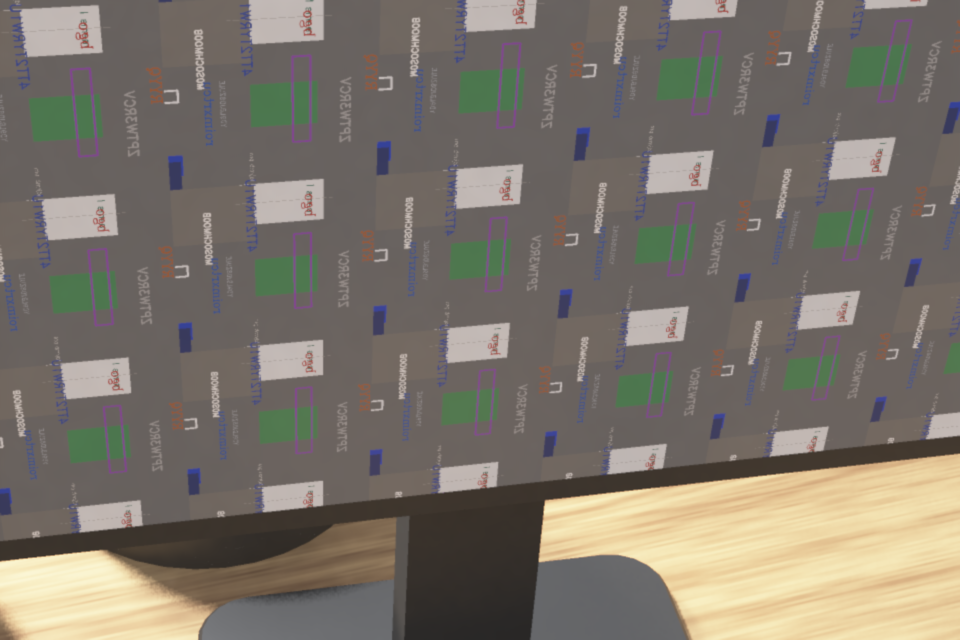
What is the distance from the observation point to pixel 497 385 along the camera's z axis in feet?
2.139

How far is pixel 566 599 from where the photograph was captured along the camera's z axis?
82.6 centimetres

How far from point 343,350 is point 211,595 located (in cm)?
24.7

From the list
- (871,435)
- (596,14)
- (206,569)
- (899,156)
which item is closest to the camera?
(596,14)

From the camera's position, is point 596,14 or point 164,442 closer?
point 596,14

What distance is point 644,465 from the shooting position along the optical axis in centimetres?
69.4

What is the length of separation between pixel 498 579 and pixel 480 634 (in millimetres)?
33

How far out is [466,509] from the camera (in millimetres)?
702

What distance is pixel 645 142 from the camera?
599mm

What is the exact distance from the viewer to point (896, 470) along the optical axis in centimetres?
92.5

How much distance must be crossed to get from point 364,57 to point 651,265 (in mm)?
139

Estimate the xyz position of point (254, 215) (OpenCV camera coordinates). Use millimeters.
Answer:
(-74, -34, 583)

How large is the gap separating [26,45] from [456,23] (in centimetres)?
13.1

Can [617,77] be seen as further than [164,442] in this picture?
No

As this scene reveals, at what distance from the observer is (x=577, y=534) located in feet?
2.870

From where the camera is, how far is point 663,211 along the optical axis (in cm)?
61.9

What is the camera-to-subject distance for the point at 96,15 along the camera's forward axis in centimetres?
52.8

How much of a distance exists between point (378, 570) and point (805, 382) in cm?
25.6

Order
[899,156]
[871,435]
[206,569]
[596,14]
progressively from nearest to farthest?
1. [596,14]
2. [899,156]
3. [871,435]
4. [206,569]

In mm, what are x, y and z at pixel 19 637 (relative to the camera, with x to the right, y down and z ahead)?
(-208, 143, 803)

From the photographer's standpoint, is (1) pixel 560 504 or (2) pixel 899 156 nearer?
(2) pixel 899 156

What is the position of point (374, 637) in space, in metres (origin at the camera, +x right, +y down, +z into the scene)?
(-0.047, 0.143, 0.801)

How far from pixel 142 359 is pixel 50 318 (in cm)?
3.6
